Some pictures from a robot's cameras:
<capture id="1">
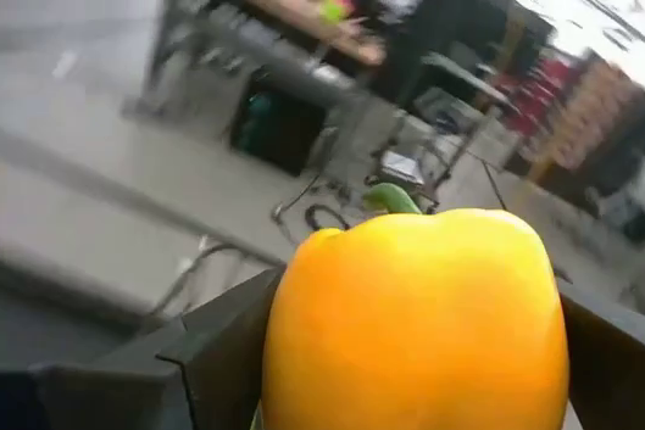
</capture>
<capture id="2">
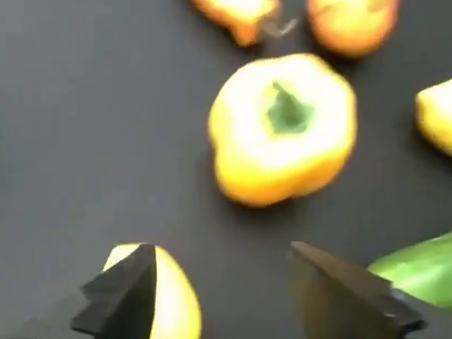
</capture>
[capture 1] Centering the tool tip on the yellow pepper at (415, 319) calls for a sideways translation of 0.004 m to the left.
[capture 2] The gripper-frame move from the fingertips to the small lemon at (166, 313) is 0.020 m to the left, 0.054 m down and 0.046 m forward.
